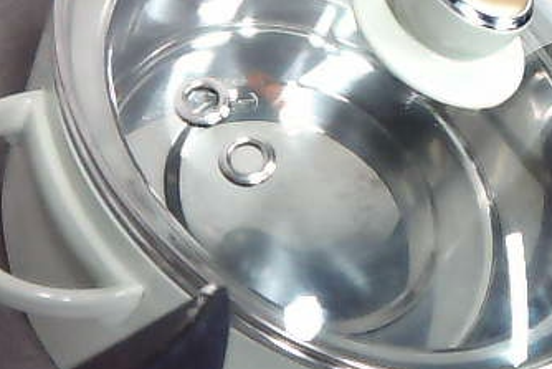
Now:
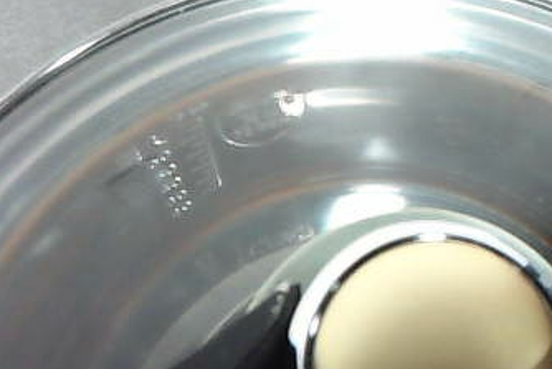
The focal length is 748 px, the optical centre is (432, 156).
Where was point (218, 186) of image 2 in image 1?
out of view
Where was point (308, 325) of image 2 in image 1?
out of view
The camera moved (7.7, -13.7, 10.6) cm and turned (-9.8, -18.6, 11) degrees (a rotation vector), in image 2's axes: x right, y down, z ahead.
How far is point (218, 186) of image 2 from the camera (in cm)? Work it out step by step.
Same point in image 1: out of view, so can't triangulate
Depth: about 20.0 cm
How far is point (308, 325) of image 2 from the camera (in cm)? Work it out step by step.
Same point in image 1: out of view, so can't triangulate
Depth: about 11.1 cm
